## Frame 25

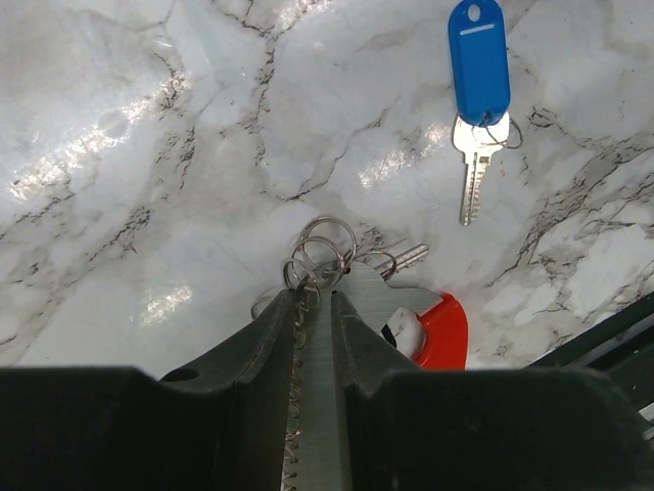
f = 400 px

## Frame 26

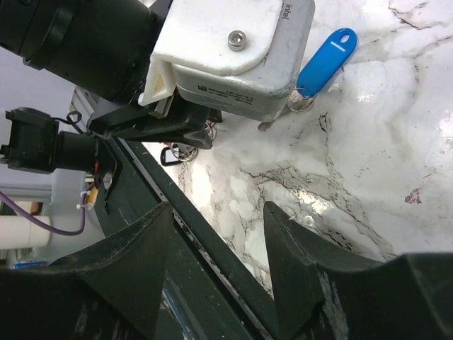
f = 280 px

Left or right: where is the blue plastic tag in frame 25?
right
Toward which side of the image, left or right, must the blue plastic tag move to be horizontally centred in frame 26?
left
